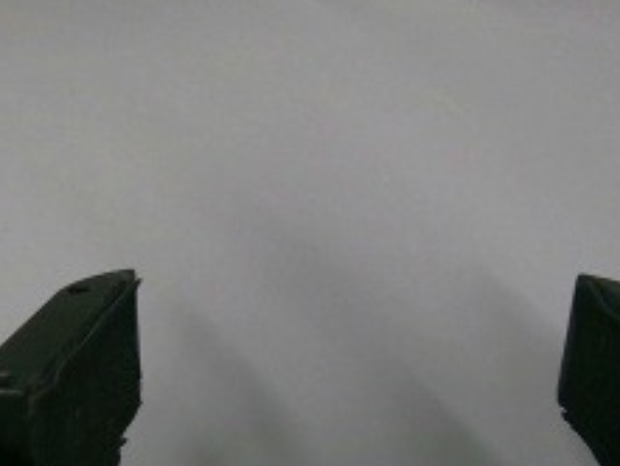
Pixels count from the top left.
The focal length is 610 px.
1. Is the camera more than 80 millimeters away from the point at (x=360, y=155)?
Yes.
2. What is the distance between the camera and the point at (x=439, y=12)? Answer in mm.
200 millimeters.
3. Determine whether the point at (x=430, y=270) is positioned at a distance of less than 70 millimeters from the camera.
No.
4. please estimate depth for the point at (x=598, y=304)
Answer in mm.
87 millimeters.
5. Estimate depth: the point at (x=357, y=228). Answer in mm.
147 millimeters.
